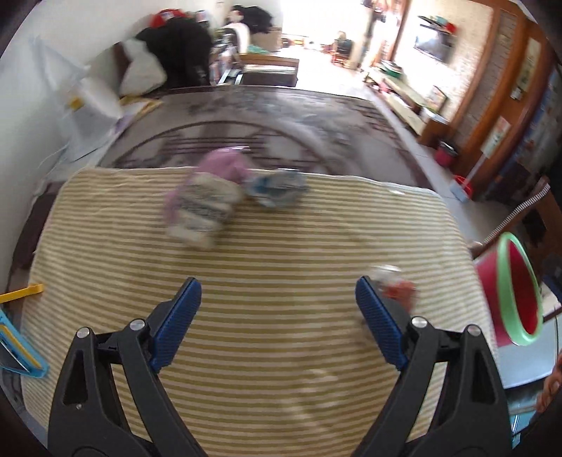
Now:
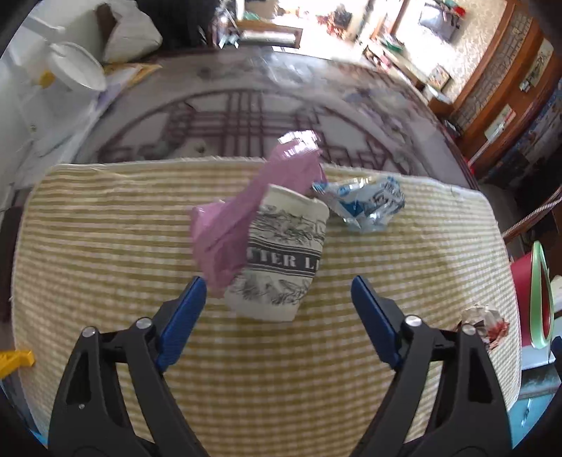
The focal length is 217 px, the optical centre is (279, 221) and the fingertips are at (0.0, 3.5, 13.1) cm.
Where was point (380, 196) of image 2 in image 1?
[282, 184]
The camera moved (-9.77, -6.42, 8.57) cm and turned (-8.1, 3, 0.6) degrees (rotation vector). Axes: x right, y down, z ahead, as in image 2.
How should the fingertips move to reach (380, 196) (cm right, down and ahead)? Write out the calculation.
In image 1: (282, 184)
Lens distortion: too large to triangulate
Depth ~ 18.1 cm
Right of the camera ~ 9.1 cm
Down from the camera ~ -2.2 cm
From the fingertips = (right, down, depth) - fingertips = (9.1, -2.2, 18.1) - (0.0, 3.5, 13.1) = (9.1, -5.7, 5.0) cm
Between the fingers? no
